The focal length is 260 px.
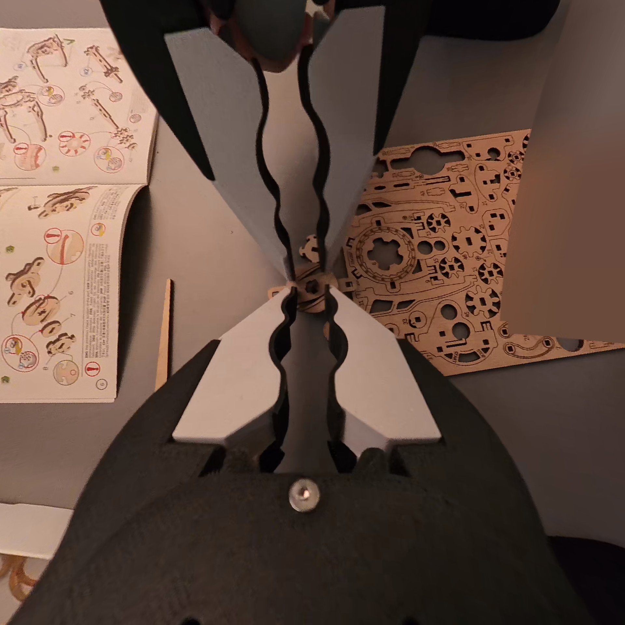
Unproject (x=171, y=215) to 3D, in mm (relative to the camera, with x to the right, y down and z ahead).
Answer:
(-99, -68, 184)

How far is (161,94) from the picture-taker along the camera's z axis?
0.086 m

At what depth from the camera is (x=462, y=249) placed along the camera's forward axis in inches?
6.93

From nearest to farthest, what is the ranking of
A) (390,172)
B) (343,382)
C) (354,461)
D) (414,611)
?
(414,611)
(343,382)
(354,461)
(390,172)

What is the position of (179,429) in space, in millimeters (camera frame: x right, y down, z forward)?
(-33, 29, 66)

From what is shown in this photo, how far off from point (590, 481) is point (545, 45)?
32.7 cm

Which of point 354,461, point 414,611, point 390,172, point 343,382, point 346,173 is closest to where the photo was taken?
point 414,611

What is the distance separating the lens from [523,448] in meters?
0.150

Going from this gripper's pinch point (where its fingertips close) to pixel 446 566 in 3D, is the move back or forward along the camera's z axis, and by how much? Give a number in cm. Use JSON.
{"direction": "back", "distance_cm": 11.1}

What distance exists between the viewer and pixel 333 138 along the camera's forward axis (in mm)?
100

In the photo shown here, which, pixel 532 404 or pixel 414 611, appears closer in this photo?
pixel 414 611

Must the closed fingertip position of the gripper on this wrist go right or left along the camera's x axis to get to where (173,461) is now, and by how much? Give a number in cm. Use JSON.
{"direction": "left", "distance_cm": 3.1}

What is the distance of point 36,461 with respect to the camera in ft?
0.487

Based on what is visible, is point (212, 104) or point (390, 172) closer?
point (212, 104)

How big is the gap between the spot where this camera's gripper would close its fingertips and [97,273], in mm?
131

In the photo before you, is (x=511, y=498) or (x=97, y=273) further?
(x=97, y=273)

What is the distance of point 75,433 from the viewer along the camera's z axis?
152 millimetres

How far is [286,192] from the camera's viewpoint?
0.617ft

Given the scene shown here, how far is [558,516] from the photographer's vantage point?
5.60 inches

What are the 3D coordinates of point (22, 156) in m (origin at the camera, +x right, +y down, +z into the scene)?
(-0.210, -0.113, 0.191)

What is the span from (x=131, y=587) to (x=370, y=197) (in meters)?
0.202

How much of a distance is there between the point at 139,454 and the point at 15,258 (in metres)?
0.183

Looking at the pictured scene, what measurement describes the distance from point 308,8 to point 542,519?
40.7 centimetres

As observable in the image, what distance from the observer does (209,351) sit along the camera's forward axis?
0.297 ft

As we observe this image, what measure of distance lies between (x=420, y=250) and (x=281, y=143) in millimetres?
131

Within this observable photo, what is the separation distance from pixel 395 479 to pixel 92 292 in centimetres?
18.9

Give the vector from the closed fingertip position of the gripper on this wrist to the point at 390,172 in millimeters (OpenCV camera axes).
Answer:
(57, -87, 36)
